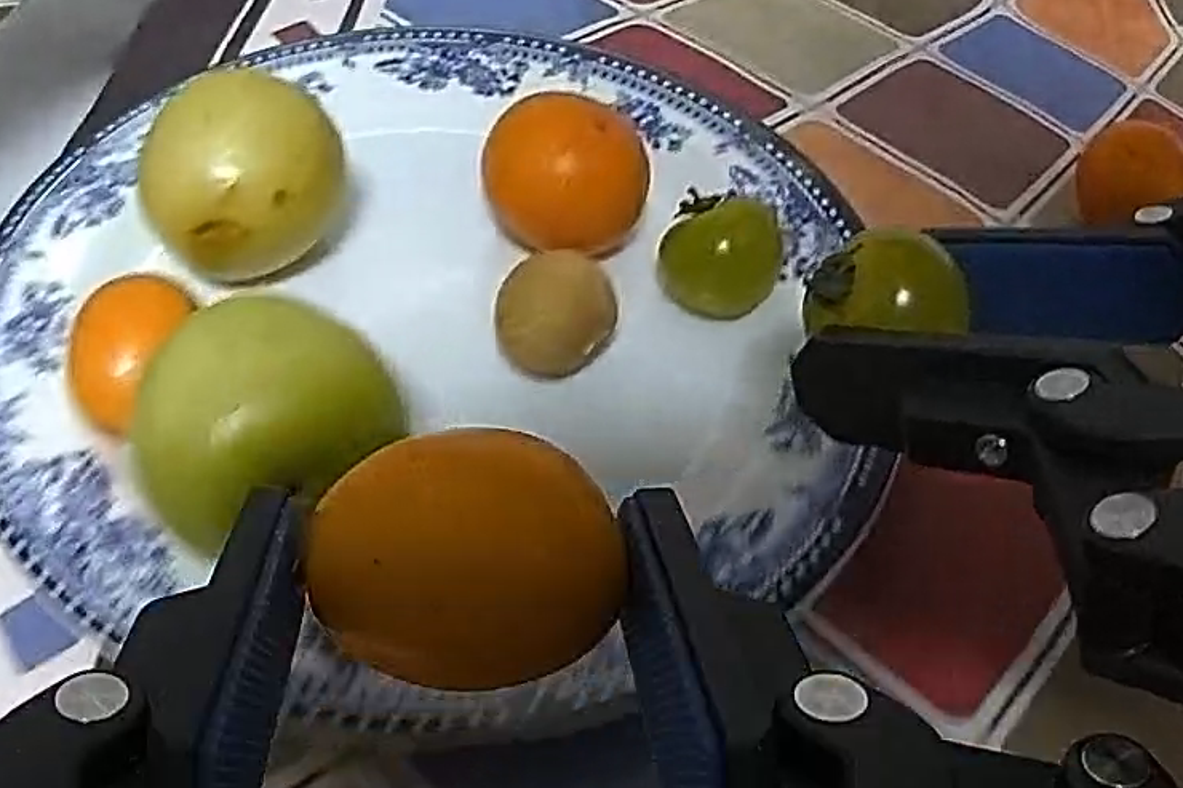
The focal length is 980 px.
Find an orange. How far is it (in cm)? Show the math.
Location: (563, 163)
Edge pixels: (481, 167), (648, 176)
Apparent size = sqrt((648 - 481)^2 + (176 - 167)^2) = 167 px
True size: about 4.0 cm
Distance = focal length * true size / apparent size = 980 * 4.0 / 167 = 23.5 cm
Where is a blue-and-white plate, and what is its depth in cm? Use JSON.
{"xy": [688, 401], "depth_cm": 20.5}
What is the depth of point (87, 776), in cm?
6.6
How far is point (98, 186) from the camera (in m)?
0.248
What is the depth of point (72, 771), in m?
0.064
